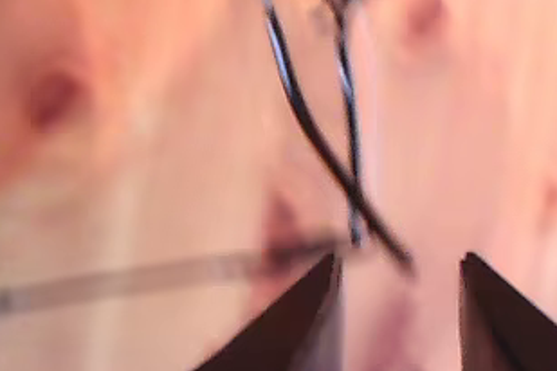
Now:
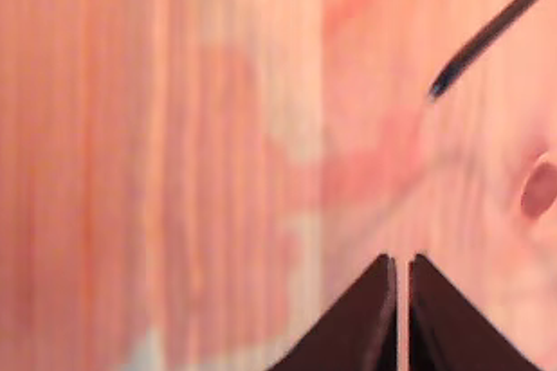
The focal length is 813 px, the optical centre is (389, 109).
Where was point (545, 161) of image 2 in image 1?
[63, 67]
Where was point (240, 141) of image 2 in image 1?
out of view
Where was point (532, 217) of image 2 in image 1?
[39, 121]
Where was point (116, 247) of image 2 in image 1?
out of view
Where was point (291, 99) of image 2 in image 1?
out of view
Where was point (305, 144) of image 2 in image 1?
out of view
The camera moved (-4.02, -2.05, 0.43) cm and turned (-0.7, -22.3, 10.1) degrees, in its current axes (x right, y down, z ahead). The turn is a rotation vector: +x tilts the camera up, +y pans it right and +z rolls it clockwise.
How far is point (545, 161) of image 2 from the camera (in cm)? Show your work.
Same point in image 1: (63, 67)
Lens distortion: small
Without the rotation = (63, 67) rotated by (0.7, 22.3, -10.1) degrees = (391, 87)
Parallax in x = 391 − 545 = -154 px
Pixels from centre = 391 − 389 = 2 px
Depth = (focal length × move right − pixels from centre × move ahead) ÷ parallax = (813 × (-4.02) − 2 × 0.43) ÷ (-154) = (-3268.26 − 0.86) ÷ (-154) = -3269.12 ÷ (-154) = 21.2 cm
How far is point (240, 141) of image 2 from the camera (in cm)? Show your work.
Same point in image 1: out of view, so can't triangulate
Estimated depth ≈ 17.7 cm
